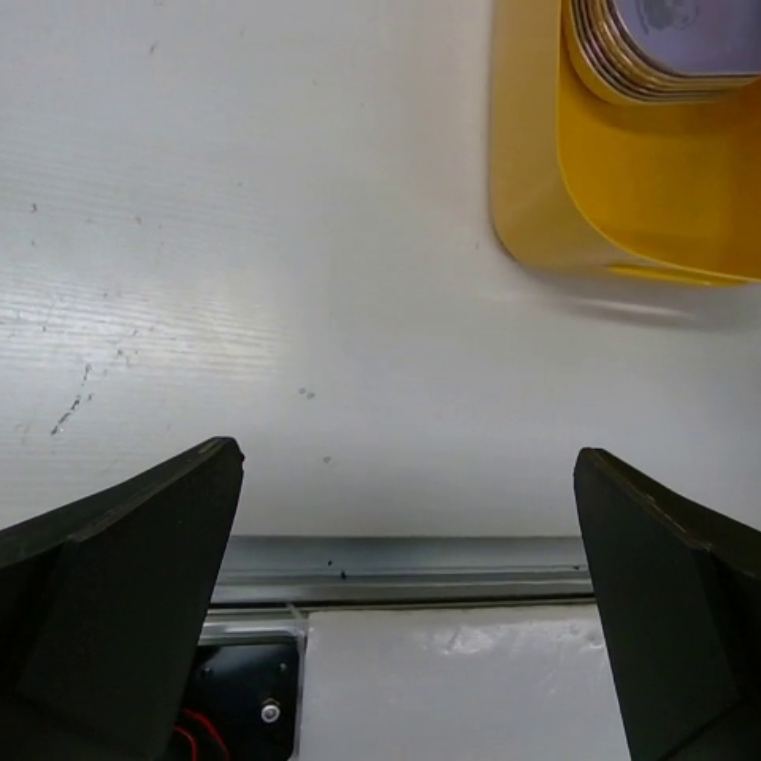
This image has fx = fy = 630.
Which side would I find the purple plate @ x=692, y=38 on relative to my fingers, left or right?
Right, that's it.
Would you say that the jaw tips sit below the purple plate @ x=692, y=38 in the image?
Yes.
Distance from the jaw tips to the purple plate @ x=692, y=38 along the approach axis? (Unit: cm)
32.8 cm more.
